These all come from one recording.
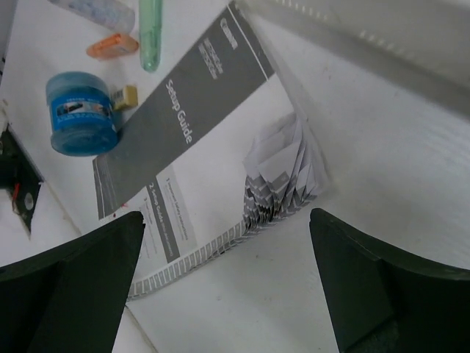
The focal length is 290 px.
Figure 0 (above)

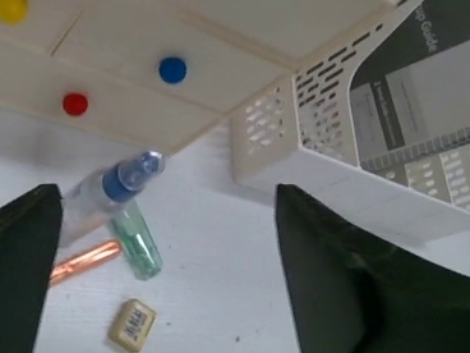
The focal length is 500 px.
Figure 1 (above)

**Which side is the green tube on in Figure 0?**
left

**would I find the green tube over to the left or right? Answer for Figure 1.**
left

